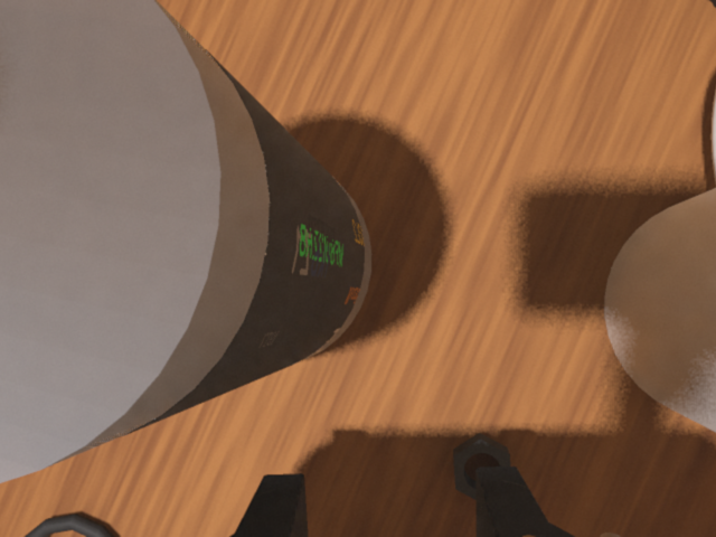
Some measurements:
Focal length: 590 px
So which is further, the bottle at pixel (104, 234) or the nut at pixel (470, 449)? the nut
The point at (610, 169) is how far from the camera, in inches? 6.8 in
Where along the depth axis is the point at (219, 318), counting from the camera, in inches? 2.9 in
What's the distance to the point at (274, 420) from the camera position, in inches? 7.3 in
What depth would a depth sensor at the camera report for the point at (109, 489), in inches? 7.6 in
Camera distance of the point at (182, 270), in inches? 2.5 in
